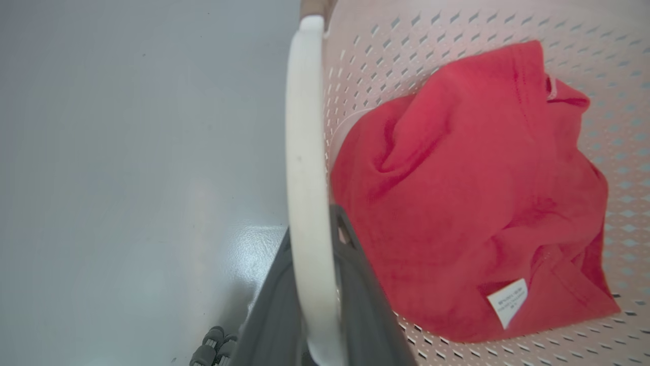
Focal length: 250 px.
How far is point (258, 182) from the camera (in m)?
0.335
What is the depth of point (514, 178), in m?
0.141
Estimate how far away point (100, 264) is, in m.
0.287
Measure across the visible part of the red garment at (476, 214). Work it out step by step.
Physical span ≈ 16.8 cm
Endpoints: (442, 67), (505, 338)
Span in the image = √((505 − 442)² + (338 − 67)²) = 278 px
